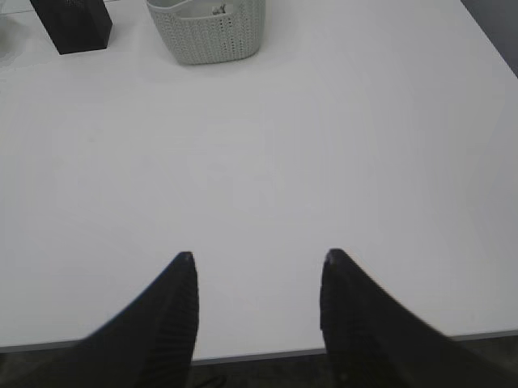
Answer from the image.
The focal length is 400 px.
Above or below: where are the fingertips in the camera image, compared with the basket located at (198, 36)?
below

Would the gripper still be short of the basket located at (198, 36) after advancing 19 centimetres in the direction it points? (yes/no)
yes

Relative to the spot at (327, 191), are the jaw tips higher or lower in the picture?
lower

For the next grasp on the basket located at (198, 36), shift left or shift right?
left

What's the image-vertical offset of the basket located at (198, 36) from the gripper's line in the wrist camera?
up by 2.8 centimetres

